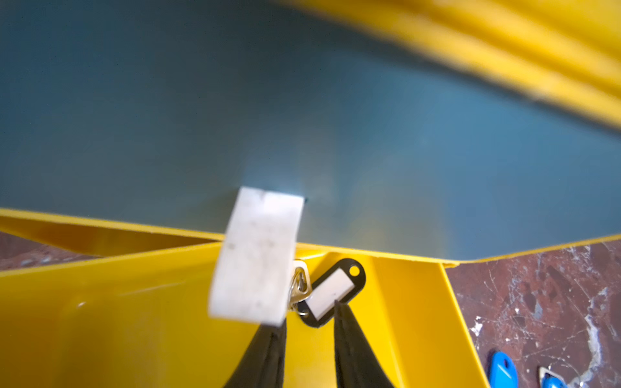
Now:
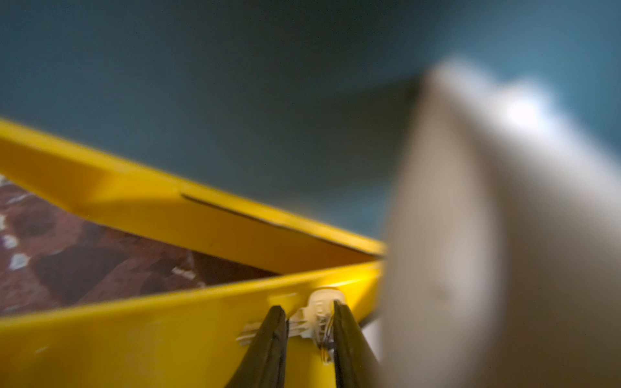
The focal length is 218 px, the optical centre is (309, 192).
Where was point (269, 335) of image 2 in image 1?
on the gripper
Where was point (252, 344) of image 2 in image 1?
on the gripper
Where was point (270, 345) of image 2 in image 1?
on the gripper
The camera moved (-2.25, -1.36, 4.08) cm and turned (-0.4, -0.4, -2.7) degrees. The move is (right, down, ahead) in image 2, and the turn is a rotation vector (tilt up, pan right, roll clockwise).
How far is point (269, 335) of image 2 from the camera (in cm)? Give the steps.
In image 1: it moves with the camera, so can't triangulate
Depth ≈ 7.5 cm
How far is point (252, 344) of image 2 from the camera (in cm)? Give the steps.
In image 1: it moves with the camera, so can't triangulate
Depth ≈ 7.2 cm
